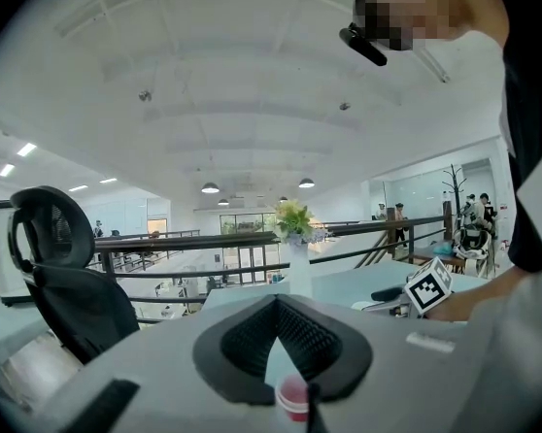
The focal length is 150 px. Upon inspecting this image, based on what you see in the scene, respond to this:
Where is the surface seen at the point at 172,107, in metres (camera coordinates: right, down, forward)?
(-2.077, -2.337, 2.390)

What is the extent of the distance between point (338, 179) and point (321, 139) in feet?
4.697

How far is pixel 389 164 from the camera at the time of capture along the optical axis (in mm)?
2801

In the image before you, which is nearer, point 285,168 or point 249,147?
point 249,147

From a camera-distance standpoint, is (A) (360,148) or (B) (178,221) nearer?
(A) (360,148)

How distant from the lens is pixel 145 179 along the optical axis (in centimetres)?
331.8

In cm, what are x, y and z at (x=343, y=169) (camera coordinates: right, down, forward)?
(233.1, -155.3, 438.1)

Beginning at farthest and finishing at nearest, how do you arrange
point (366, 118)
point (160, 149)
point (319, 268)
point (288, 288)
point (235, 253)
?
point (235, 253) > point (160, 149) > point (366, 118) > point (319, 268) > point (288, 288)

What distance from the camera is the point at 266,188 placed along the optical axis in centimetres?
610.1

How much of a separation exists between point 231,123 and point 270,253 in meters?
6.096

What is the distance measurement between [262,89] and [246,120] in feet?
3.319

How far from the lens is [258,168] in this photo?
5.352 meters

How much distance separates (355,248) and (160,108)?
4983mm

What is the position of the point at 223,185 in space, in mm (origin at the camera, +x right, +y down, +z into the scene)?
(-1887, -1241, 5715)

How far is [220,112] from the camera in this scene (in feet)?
9.449

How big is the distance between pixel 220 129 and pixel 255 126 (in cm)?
92.2

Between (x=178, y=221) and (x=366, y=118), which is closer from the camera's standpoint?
(x=366, y=118)

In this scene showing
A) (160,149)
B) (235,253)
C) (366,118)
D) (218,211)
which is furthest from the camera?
(235,253)

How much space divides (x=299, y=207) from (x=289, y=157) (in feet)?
16.414

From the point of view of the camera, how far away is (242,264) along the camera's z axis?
730.0 centimetres

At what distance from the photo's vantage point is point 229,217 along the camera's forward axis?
19.084 feet

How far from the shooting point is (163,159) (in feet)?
12.551

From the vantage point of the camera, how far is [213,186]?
13.052 ft
